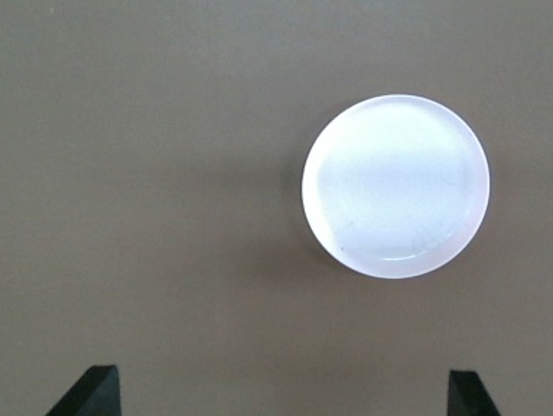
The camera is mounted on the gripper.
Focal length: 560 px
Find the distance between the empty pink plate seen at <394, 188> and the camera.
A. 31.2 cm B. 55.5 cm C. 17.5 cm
B
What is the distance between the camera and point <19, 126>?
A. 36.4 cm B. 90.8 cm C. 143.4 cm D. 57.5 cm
D
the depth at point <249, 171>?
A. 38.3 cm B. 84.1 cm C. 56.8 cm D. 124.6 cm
C
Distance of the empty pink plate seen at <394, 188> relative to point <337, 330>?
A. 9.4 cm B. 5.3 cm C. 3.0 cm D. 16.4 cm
D
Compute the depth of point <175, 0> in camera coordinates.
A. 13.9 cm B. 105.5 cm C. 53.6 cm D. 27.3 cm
C
